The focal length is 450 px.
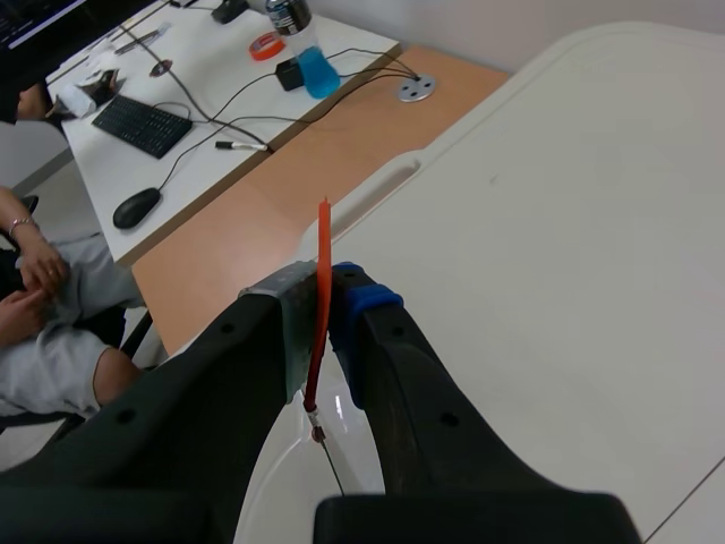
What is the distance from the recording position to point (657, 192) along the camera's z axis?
0.916ft

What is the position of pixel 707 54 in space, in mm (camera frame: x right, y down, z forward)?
(252, -160, 326)

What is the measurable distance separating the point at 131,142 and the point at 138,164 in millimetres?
90

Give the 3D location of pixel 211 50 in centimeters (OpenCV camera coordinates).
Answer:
(-42.7, -59.2, 118.8)

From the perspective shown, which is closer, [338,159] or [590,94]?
[590,94]

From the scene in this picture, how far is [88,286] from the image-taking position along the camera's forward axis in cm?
109.0

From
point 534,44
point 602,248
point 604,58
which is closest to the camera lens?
point 602,248

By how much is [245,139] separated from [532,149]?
668mm

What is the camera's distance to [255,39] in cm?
112.4

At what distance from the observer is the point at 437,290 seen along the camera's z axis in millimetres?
294

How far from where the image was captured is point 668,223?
265 millimetres

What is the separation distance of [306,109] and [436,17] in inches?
11.31

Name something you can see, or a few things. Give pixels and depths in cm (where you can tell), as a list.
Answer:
- keyboard (142, 125): 103.7 cm
- orange handle (325, 232)

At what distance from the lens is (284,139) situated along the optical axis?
849 mm

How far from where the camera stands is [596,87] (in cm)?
34.5

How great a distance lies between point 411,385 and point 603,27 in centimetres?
42.9

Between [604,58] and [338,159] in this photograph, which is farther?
[338,159]

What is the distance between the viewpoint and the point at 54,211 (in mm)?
2496
